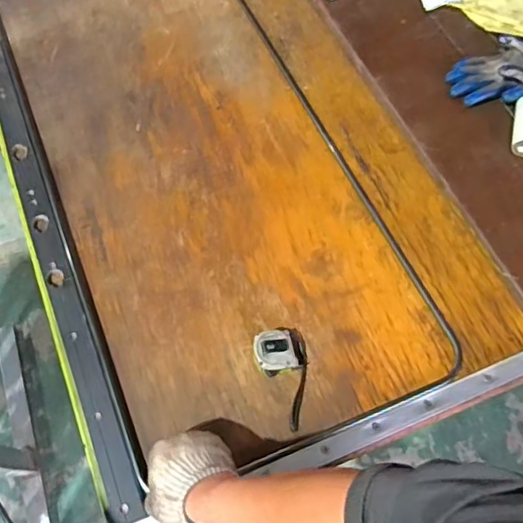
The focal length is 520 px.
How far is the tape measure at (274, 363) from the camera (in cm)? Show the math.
Endpoints: (255, 336), (299, 426)
Physical size ≈ 13.6 cm
Size in pixels = √((299 - 255)² + (426 - 336)²) = 100 px
Depth = focal length × physical size / size in pixels = 520 × 13.6 / 100 = 70.7 cm
